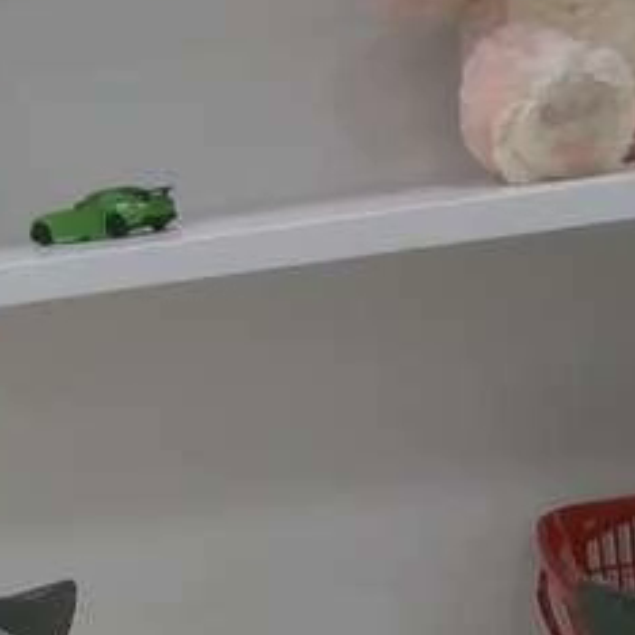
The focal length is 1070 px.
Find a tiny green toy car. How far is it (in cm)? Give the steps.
Pixel: (120, 213)
Endpoints: (30, 229), (174, 203)
Span in the image = √((174 − 30)² + (229 − 203)²) = 146 px
Actual span ≈ 7.9 cm
Depth = focal length × actual span ÷ span in the image = 1070 × 7.9 ÷ 146 = 57.9 cm
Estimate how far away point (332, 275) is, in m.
0.71
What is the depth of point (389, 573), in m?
0.75
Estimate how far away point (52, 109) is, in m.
0.69
